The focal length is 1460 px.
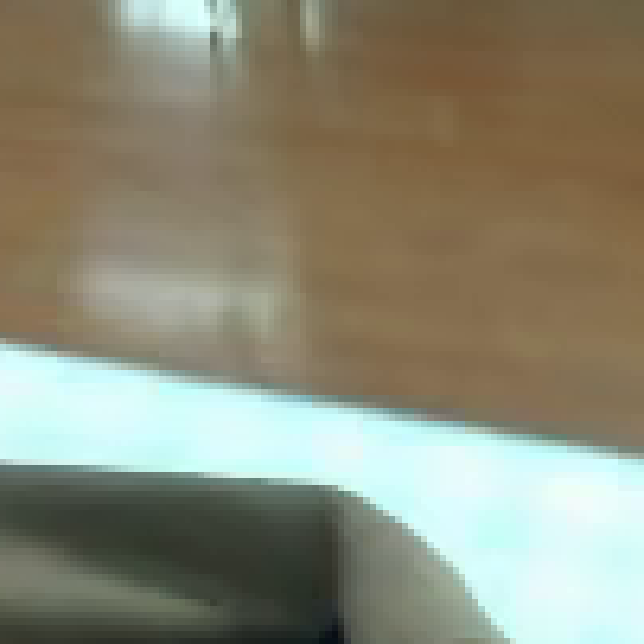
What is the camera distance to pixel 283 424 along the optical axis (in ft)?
3.240

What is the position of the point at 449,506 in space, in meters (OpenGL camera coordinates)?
(0.081, -0.118, -0.925)

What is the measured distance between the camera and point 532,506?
922mm

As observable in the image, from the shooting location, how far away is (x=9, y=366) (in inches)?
40.83

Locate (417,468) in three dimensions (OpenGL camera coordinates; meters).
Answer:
(0.063, -0.096, -0.950)

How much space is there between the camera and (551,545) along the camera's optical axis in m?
0.895

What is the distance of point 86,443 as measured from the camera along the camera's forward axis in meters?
0.980

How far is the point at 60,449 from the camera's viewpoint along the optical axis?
38.46 inches

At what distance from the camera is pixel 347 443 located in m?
0.971

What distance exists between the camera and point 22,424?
3.265 feet

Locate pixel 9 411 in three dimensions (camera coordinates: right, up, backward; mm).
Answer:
(-213, -61, -1003)

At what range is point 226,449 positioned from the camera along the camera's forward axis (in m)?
0.972
